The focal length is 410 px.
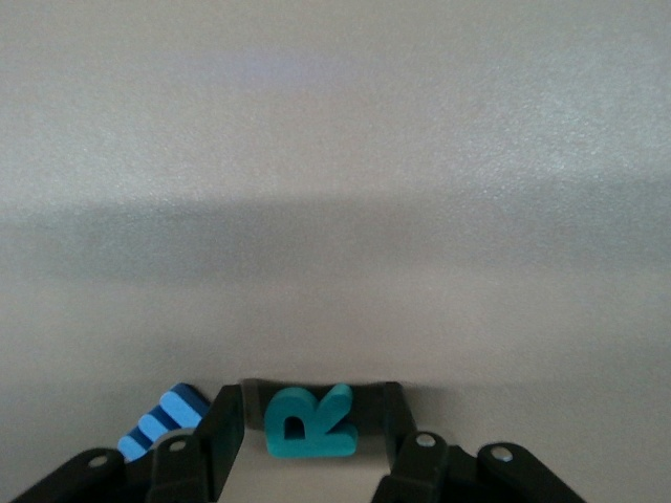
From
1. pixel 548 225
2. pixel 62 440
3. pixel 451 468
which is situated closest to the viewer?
pixel 451 468

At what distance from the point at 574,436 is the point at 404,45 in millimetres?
152

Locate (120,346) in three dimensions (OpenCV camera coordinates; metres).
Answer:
(-0.088, 0.037, 0.162)

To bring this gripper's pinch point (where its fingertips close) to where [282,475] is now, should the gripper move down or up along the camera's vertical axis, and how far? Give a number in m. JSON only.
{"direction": "down", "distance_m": 0.030}

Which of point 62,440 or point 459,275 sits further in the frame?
point 62,440

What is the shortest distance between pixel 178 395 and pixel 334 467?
6.7 centimetres

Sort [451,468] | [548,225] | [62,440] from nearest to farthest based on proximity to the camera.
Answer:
[451,468] < [548,225] < [62,440]

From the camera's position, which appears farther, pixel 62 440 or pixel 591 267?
pixel 62 440

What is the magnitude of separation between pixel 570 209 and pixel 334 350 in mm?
97

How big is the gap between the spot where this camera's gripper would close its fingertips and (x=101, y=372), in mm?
87

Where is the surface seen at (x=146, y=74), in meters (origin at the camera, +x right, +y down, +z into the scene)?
(-0.069, -0.065, 0.146)

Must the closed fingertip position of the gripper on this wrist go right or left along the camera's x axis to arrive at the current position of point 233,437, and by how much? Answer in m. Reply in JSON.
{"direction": "left", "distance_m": 0.027}

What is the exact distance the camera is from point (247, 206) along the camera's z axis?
0.487ft

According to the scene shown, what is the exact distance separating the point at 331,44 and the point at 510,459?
0.136 metres

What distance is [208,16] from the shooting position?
0.141 m

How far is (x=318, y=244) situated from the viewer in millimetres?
148

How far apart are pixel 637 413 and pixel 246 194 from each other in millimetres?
161

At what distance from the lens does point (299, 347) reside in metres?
0.154

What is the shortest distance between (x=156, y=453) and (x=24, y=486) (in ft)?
0.391

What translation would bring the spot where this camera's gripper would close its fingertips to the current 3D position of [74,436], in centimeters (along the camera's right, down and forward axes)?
(-10.1, 1.8, 0.6)

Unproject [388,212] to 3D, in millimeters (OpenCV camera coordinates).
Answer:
(18, -15, 143)

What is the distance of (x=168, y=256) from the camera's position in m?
0.154

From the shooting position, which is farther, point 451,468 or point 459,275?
point 459,275

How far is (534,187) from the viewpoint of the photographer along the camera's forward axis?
137mm

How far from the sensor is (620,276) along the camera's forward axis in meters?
0.138

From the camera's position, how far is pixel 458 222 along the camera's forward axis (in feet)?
0.464

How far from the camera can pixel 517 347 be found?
14.5 cm
